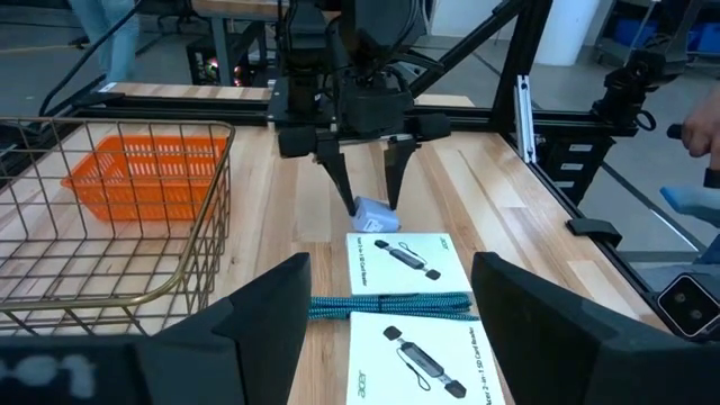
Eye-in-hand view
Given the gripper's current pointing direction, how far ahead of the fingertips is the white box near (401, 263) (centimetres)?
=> 23.2 cm
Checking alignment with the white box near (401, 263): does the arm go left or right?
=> Right
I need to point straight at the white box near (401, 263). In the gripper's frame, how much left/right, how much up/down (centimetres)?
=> Right: 2.8 cm / down: 12.5 cm
